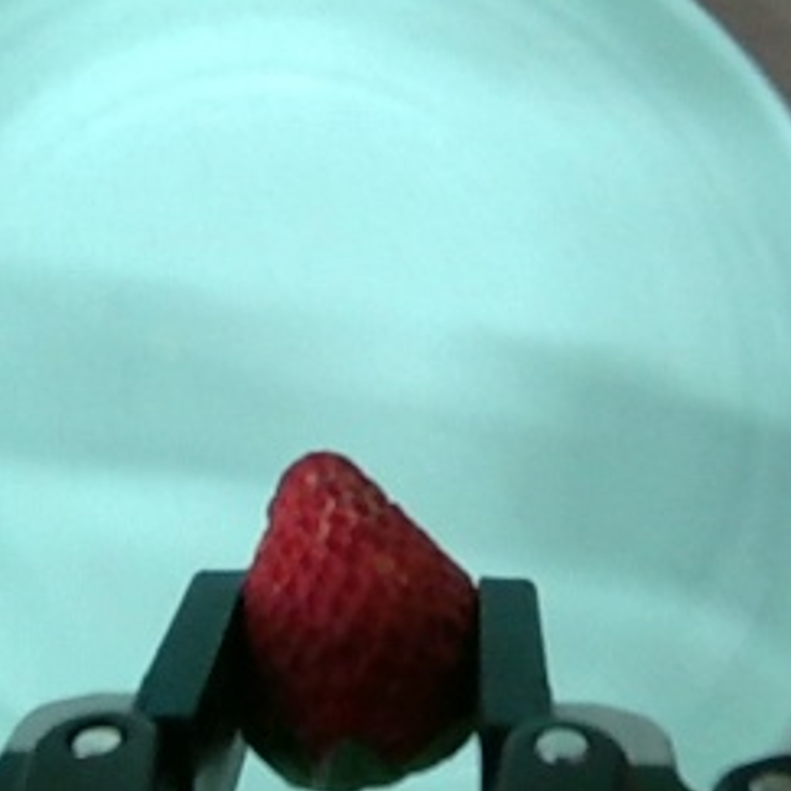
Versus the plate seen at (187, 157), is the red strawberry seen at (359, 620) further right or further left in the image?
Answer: Right.
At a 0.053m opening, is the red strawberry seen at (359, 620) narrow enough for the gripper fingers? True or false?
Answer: True.
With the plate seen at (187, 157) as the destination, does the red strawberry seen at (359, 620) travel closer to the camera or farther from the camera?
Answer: Farther.
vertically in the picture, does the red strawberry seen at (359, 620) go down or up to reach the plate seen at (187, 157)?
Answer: Up.
